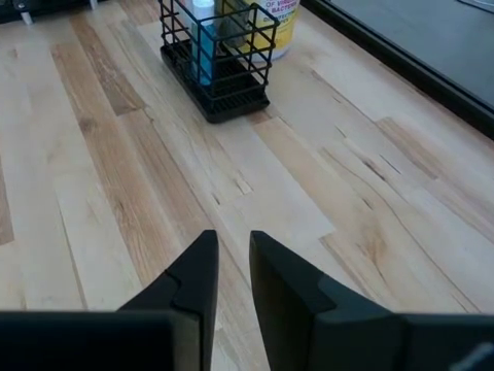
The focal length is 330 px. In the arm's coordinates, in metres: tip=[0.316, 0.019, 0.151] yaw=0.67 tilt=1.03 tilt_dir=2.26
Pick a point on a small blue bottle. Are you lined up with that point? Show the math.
Small blue bottle: at (205, 36)
Going straight down, the gripper lands at: (220, 355)
Gap right in the picture ≈ -0.009 m
Gap up in the picture ≈ 0.295 m
Picture right, in the arm's axes = (cos(yaw), sin(yaw)) = (cos(0.67), sin(0.67)) = (0.784, 0.621)
Picture up, in the arm's axes = (-sin(yaw), cos(yaw)) = (-0.621, 0.784)
Move = gap right · picture right + gap up · picture up = -0.009 · (0.784, 0.621) + 0.295 · (-0.621, 0.784) = (-0.190, 0.226) m
New position = tip + move = (0.316, 0.019) + (-0.190, 0.226) = (0.126, 0.245) m
Distance to move = √((-0.190)² + 0.226²) = 0.295 m
Lined up (within 0.02 m)? 0.295 ≥ 0.02, so no
